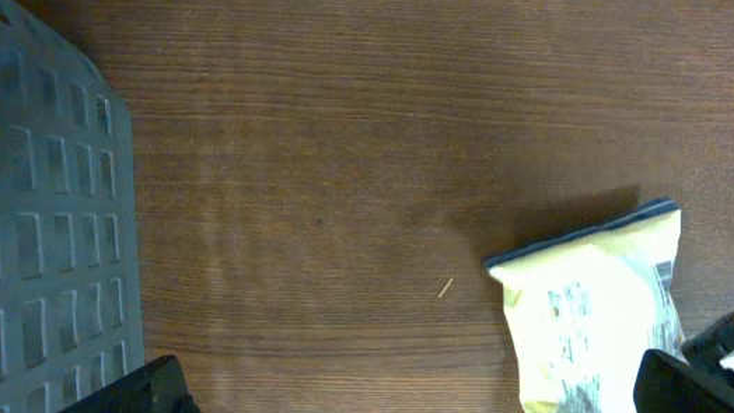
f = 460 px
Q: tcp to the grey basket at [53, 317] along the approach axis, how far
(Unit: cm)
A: Only counting the approach direction, the grey basket at [53, 317] is forward of the fingertip plane by 10.2 cm.
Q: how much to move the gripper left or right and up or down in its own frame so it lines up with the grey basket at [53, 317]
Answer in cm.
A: In the tool frame, pointing the fingers straight at the grey basket at [53, 317] calls for a shift of 17.4 cm to the left and 6.6 cm down.
